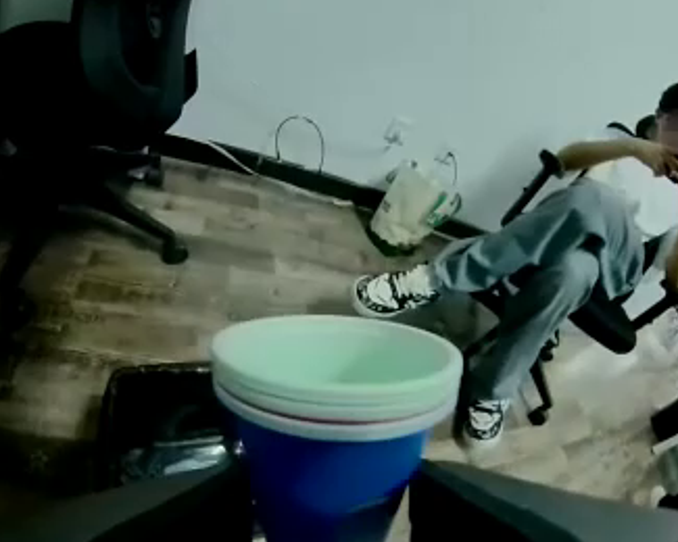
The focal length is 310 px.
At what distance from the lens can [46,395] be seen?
43.8 cm

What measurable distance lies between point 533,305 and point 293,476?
0.70 m

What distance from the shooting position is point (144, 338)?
60.9 cm

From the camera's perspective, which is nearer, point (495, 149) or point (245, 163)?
point (245, 163)

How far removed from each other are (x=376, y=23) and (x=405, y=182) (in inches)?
21.56

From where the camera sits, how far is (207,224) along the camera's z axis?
931 millimetres

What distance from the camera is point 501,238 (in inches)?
26.16

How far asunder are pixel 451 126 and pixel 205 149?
961 mm

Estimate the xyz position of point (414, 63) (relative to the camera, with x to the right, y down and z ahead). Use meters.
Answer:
(0.261, -0.734, 1.015)

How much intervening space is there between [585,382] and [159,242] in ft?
6.33

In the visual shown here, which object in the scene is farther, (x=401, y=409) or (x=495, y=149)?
(x=495, y=149)

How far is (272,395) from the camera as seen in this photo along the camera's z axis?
0.198ft

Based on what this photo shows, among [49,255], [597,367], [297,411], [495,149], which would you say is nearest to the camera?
[297,411]

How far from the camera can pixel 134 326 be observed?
616 mm

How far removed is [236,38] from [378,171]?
2.415 ft

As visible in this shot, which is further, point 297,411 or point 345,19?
point 345,19

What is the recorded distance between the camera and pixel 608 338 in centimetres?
68.1

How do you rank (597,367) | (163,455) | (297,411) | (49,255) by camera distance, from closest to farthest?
(297,411), (163,455), (49,255), (597,367)

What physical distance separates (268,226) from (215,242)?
207 mm

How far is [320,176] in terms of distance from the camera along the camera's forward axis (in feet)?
4.21

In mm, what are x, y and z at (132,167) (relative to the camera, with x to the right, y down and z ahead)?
(-646, -342, 884)

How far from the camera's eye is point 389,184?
1382 mm

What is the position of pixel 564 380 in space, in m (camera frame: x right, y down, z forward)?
(1.052, 0.481, 1.231)
